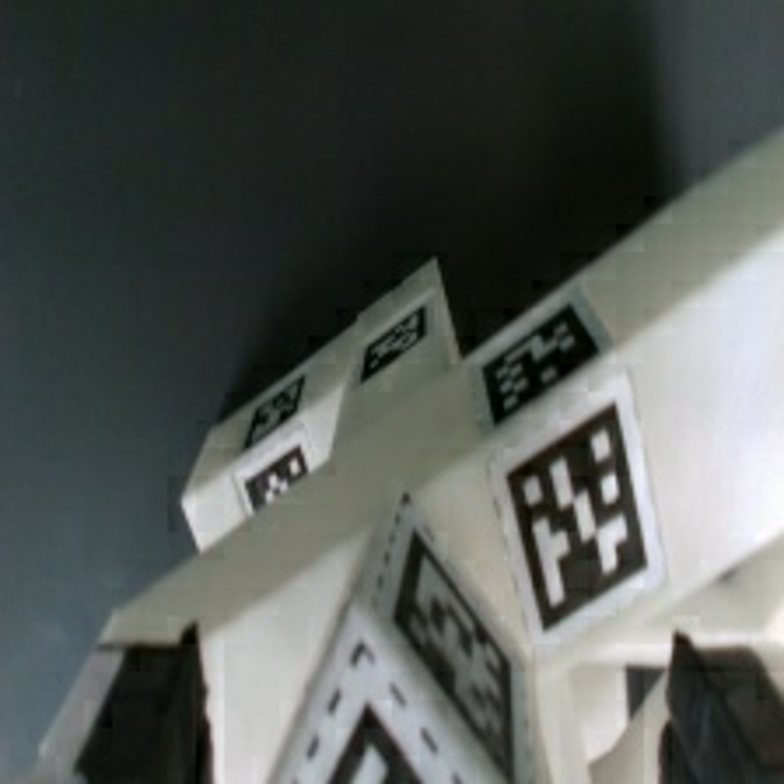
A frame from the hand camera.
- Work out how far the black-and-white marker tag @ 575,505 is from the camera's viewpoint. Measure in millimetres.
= 99
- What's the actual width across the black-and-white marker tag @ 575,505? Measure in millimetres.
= 26
